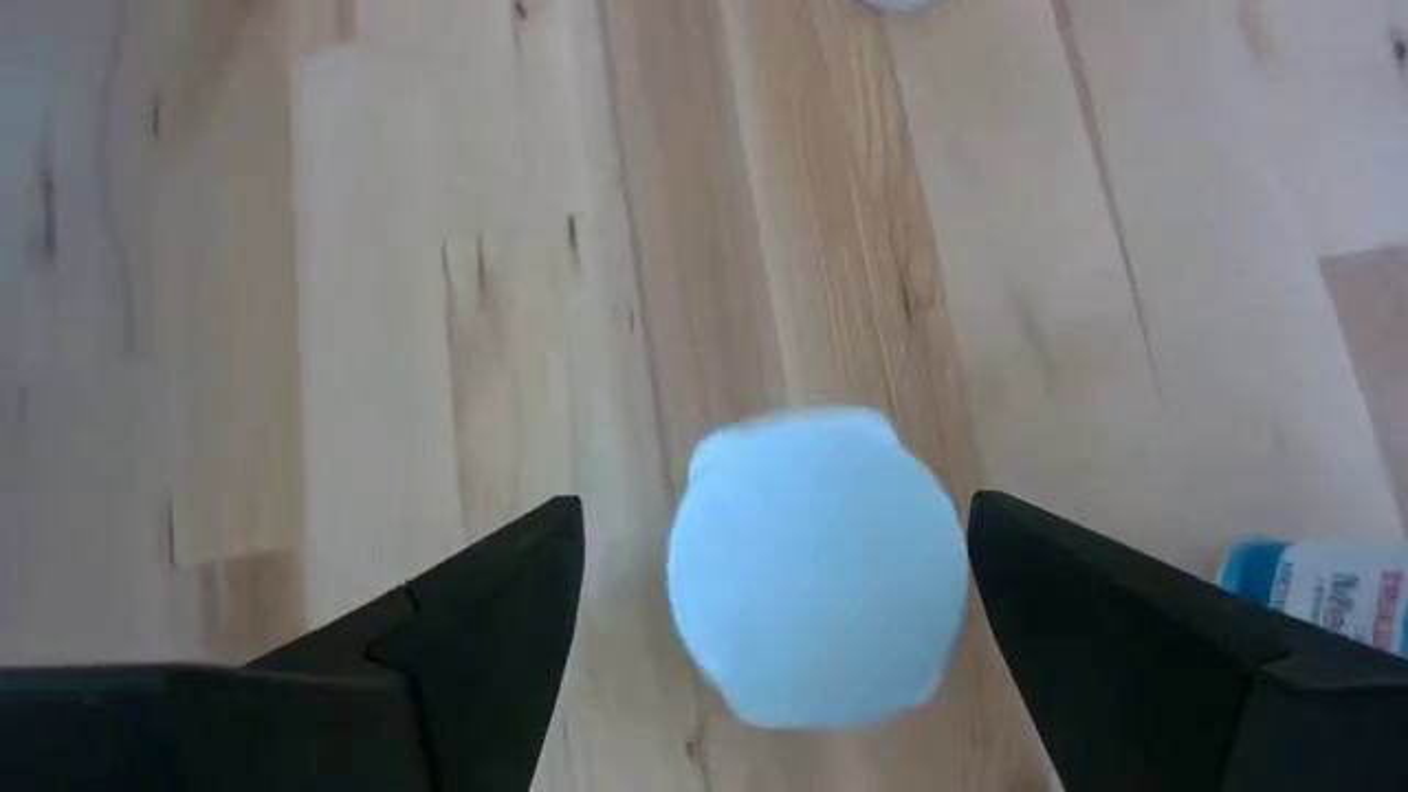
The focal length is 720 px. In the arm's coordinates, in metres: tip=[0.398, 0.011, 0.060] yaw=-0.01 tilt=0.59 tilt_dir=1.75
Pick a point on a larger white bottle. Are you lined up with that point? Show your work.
Larger white bottle: at (819, 564)
Spot straight below the gripper: (776, 527)
Offset right in the image ≈ 0.006 m
Offset up in the image ≈ -0.006 m
Image right, in the arm's axes = (cos(yaw), sin(yaw)) = (cos(-0.01), sin(-0.01)) = (1.000, -0.010)
Image up, in the arm's axes = (-sin(yaw), cos(yaw)) = (0.010, 1.000)
Move = offset right * image right + offset up * image up = 0.006 * (1.000, -0.010) + (-0.006) * (0.010, 1.000) = (0.006, -0.006) m
Target = tip + move = (0.398, 0.011) + (0.006, -0.006) = (0.404, 0.005) m
Distance to move = sqrt(0.006^2 + (-0.006)^2) = 0.008 m
Lined up (within 0.02 m)? 0.008 < 0.02, so yes
